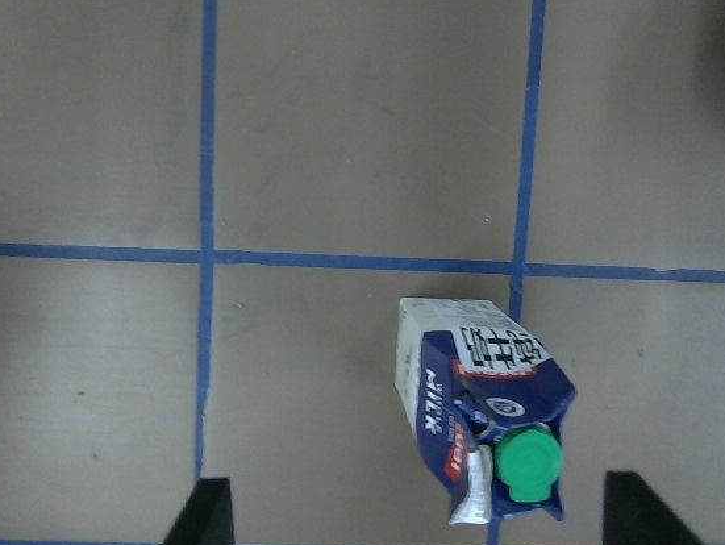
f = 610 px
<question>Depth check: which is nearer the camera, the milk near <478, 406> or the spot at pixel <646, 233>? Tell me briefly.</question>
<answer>Should be the milk near <478, 406>.</answer>
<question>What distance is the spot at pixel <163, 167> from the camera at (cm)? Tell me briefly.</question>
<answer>The camera is 45.2 cm from the spot at pixel <163, 167>.</answer>
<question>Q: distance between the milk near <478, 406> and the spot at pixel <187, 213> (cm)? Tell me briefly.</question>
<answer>Roughly 27.4 cm in a straight line.</answer>
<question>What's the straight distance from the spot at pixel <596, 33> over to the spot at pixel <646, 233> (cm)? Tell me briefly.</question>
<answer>That's roughly 15.6 cm.</answer>
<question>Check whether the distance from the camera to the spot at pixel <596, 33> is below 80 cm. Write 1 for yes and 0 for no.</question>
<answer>1</answer>
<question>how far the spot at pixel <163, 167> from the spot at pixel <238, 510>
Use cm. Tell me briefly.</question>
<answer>Roughly 27.5 cm in a straight line.</answer>
